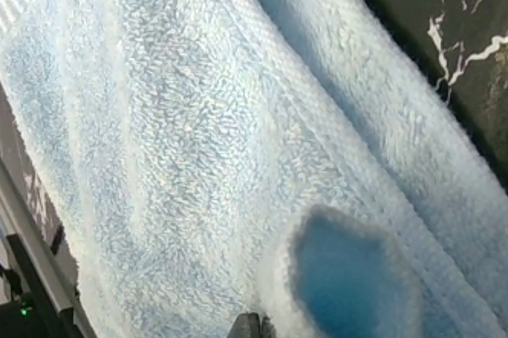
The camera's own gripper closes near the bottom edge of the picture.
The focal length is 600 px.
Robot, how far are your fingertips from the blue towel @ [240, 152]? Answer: roughly 0.04 meters
